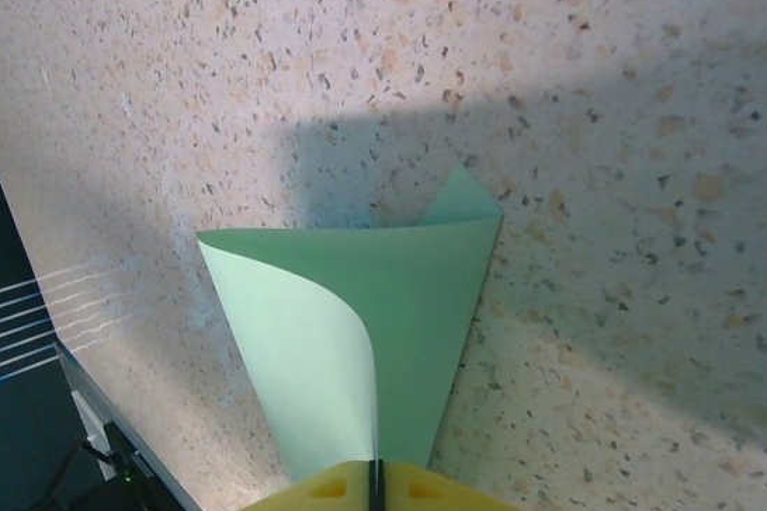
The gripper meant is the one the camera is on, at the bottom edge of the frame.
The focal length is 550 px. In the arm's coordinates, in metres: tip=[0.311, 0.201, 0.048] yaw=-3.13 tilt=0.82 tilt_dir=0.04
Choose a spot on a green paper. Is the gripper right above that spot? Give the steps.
Green paper: pixel (349, 320)
Spot straight below the gripper: (522, 385)
Offset right in the picture ≈ -0.025 m
Offset up in the picture ≈ 0.016 m
Picture right, in the arm's axes = (cos(yaw), sin(yaw)) = (cos(-3.13), sin(-3.13)) = (-1.000, -0.012)
Picture up, in the arm's axes = (-sin(yaw), cos(yaw)) = (0.012, -1.000)
Move = offset right × picture right + offset up × picture up = -0.025 × (-1.000, -0.012) + 0.016 × (0.012, -1.000) = (0.025, -0.016) m
Goal = tip + move = (0.311, 0.201) + (0.025, -0.016) = (0.336, 0.185) m
Distance to move = √(0.025² + (-0.016)²) = 0.030 m
Lined up (within 0.02 m)? 0.030 ≥ 0.02, so no
